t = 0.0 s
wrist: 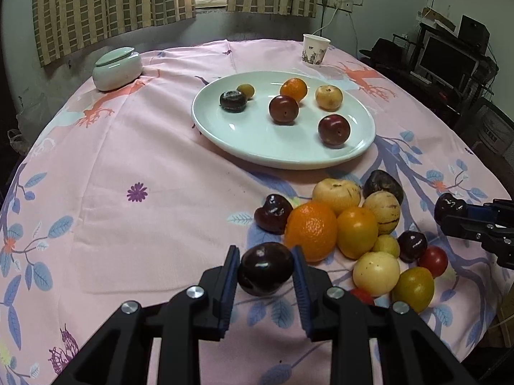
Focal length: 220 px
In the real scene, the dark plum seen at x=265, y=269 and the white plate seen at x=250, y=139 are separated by 19.4 cm, point to point.
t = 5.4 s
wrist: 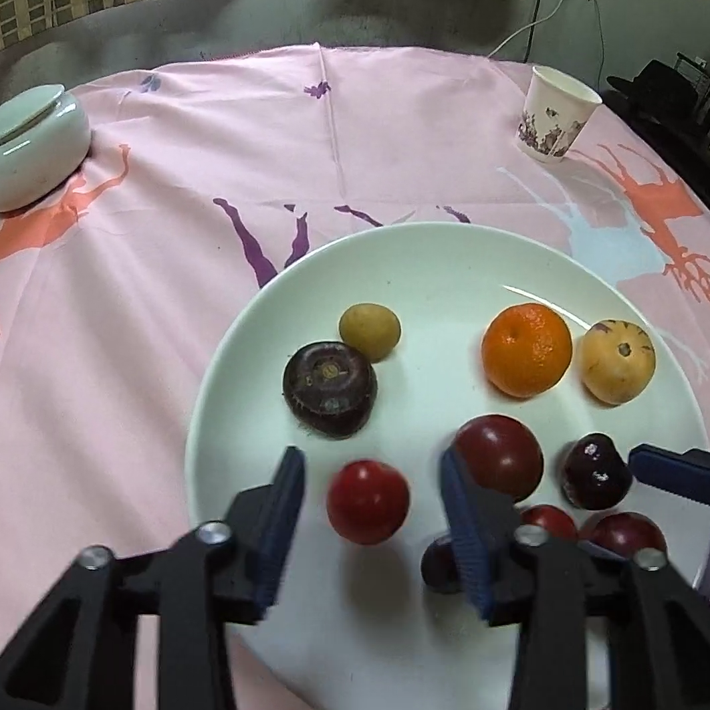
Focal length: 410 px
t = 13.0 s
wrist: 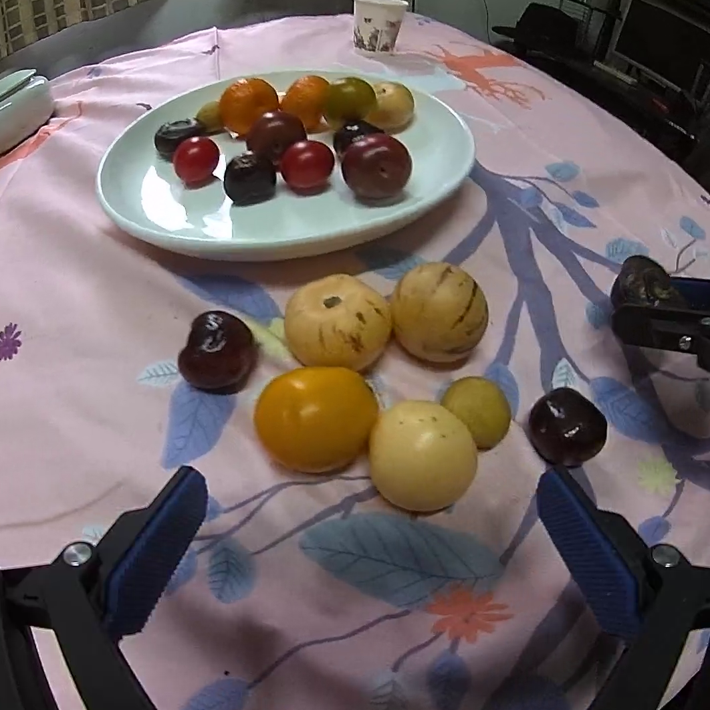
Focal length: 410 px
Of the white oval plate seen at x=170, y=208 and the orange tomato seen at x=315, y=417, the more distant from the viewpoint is the white oval plate.
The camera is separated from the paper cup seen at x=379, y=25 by 39.6 cm.
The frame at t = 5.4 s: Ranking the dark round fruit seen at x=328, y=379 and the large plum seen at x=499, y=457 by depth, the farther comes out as the dark round fruit.
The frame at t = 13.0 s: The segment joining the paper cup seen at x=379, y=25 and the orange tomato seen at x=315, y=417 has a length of 50.7 cm.
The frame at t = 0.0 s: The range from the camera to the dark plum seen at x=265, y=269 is 10.1 cm.
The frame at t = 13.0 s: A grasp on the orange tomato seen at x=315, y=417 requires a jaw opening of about 4.2 cm.
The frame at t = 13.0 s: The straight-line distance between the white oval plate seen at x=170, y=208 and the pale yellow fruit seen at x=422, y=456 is 21.0 cm.
